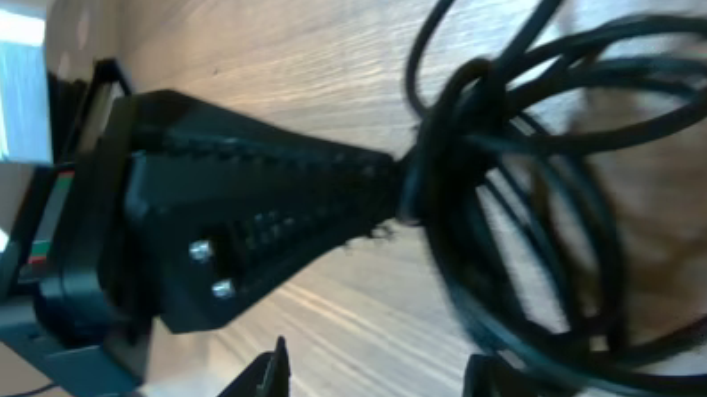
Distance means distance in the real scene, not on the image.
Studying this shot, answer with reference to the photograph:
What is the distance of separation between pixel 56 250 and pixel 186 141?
0.045 metres

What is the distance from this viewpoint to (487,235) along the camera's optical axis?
18.3 cm

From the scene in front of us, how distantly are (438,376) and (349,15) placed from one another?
0.217m

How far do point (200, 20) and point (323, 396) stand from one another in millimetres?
379

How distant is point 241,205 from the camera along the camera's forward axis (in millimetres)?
160

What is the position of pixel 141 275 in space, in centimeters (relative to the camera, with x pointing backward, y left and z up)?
(-16.5, 5.9, -2.1)

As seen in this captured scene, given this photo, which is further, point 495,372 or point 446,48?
point 446,48

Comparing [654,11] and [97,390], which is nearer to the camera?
[97,390]

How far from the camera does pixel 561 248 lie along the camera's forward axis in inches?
9.09

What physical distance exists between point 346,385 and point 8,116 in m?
0.314

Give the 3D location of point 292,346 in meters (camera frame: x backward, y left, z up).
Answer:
(-0.458, 0.046, -0.114)

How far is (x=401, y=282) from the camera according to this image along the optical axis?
0.330 metres

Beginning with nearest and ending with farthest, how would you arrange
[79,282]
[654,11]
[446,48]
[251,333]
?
[79,282] → [654,11] → [446,48] → [251,333]

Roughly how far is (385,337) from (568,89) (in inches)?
7.76

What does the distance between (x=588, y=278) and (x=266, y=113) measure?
1.002 ft

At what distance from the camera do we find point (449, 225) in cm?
18.3

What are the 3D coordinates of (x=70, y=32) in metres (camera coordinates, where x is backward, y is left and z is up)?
(-0.128, 0.062, 0.037)

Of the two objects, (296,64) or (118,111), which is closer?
(118,111)

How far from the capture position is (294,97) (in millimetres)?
420

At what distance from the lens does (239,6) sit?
0.492 metres

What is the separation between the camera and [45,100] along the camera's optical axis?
12.0cm

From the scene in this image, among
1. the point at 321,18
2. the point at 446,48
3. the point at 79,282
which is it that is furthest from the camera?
the point at 321,18

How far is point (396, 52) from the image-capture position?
0.316 meters
